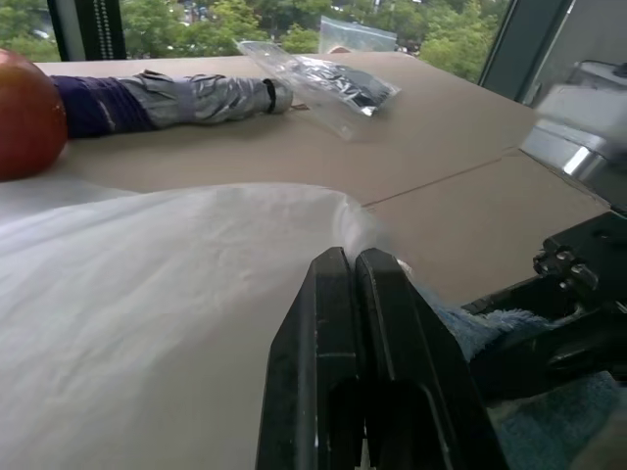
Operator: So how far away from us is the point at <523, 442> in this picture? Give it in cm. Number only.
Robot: 12.4
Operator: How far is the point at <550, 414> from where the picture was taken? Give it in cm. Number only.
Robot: 13.2
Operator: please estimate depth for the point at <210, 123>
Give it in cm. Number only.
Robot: 35.9
